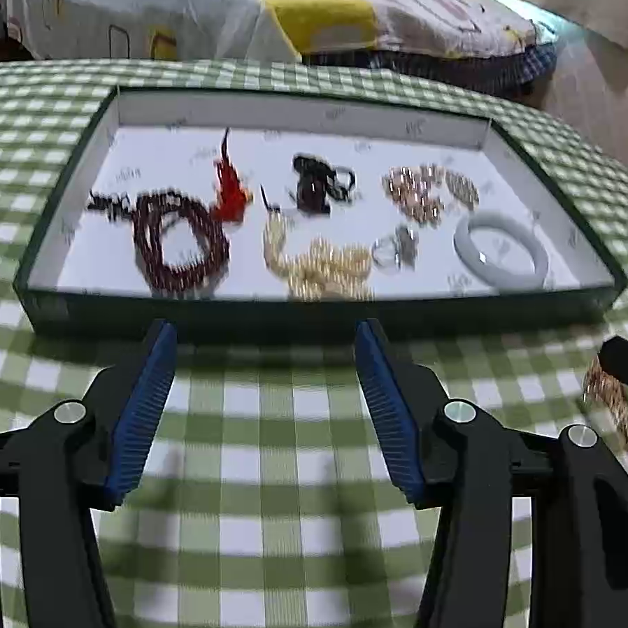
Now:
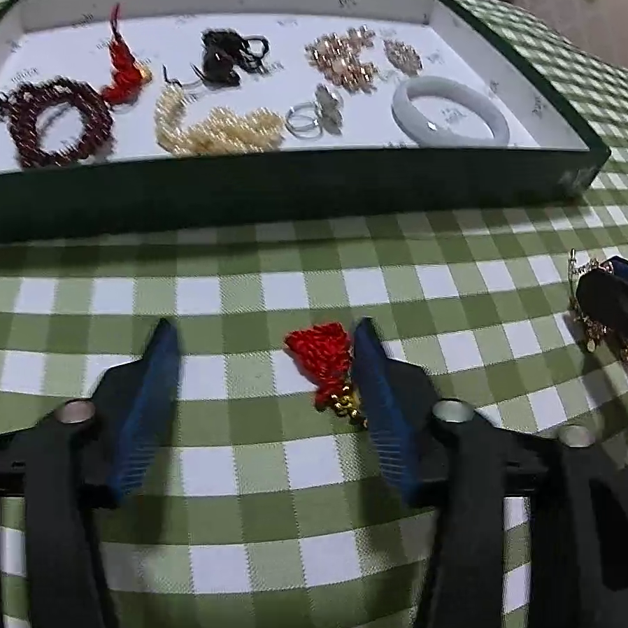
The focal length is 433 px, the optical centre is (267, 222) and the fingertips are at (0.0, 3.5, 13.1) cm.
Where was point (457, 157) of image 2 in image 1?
[511, 298]
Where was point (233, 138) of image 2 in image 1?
[334, 270]
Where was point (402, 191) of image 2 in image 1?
[463, 319]
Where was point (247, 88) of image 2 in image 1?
[336, 216]
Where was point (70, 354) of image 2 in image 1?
[206, 445]
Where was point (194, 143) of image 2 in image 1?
[303, 274]
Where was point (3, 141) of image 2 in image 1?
[121, 244]
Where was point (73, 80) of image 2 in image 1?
[183, 194]
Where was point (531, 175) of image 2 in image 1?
[562, 303]
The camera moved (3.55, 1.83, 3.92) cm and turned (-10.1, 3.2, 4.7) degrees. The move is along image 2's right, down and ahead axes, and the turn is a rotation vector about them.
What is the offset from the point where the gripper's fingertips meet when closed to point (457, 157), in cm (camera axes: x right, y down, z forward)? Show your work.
In image 1: (511, 298)
Lens distortion: too large to triangulate
Depth ≈ 14.7 cm
Right of the camera ≈ 7.0 cm
Down from the camera ≈ -2.4 cm
Offset = (right, down, depth) - fingertips = (7.0, -2.4, 14.7) - (0.0, 3.5, 13.1) = (7.0, -5.9, 1.6) cm
Between the fingers? no
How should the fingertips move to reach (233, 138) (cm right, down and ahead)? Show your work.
In image 1: (334, 270)
Lens distortion: small
Corrected for the turn = (334, 270) rotated by (10.1, -3.2, -4.7) degrees = (310, 189)
Disparity in x = 310 - 233 = 77 px
Pixels from centre = 310 - 267 = 43 px
Depth = (focal length · move right - pixels from centre · move ahead) / disparity = (433 · 3.55 - 43 · 3.92) / 77 = (1537.15 - 168.56) / 77 = 1368.59 / 77 = 17.8 cm
Right of the camera = (x - centre x) · depth / focal length = (233 - 267) · 17.8 / 433 = -1.4 cm
Down from the camera = (y - centre y) · depth / focal length = (138 - 222) · 17.8 / 433 = -3.5 cm
Offset = (right, down, depth) - fingertips = (-1.4, -3.5, 17.8) - (0.0, 3.5, 13.1) = (-1.4, -7.0, 4.7) cm
Between the fingers? no
